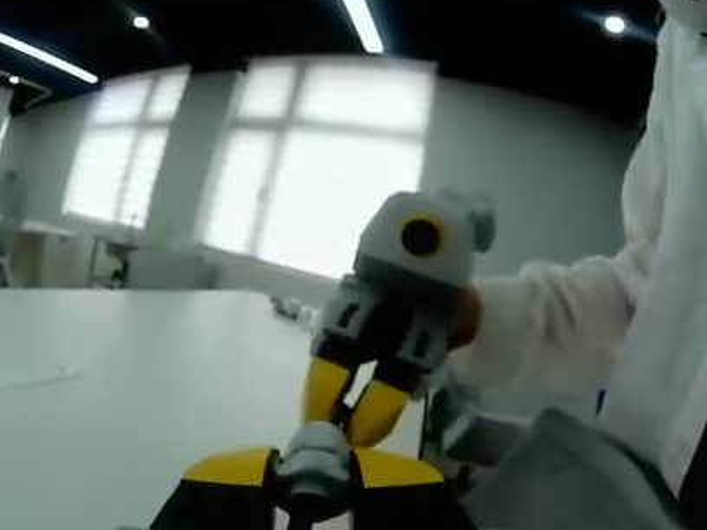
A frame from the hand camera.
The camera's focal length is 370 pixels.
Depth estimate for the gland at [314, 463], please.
Approximately 9.1 centimetres.
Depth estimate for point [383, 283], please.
Approximately 24.6 centimetres.
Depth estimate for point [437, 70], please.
Approximately 245.5 centimetres.
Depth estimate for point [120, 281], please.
Approximately 283.2 centimetres.
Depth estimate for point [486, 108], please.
Approximately 235.8 centimetres.
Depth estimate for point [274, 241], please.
Approximately 271.6 centimetres.
